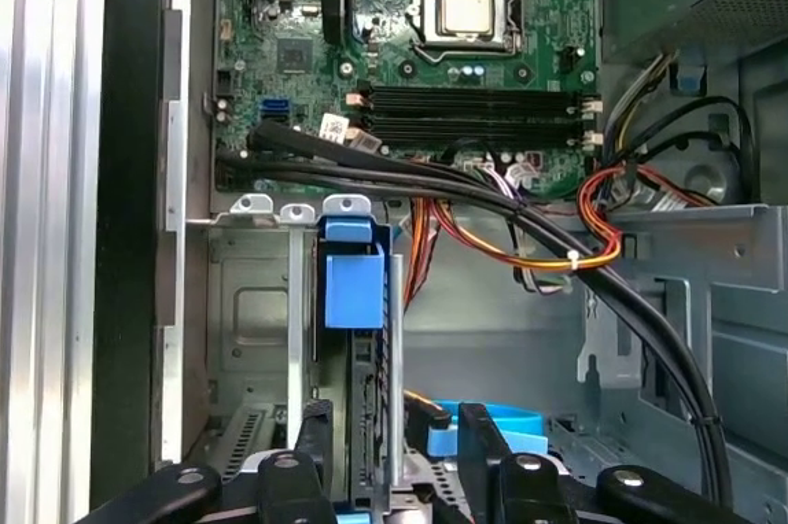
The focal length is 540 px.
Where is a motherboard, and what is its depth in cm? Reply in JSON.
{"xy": [407, 13], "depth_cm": 34.4}
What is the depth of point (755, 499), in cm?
21.9
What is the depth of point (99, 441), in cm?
17.0
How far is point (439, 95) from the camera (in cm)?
33.8
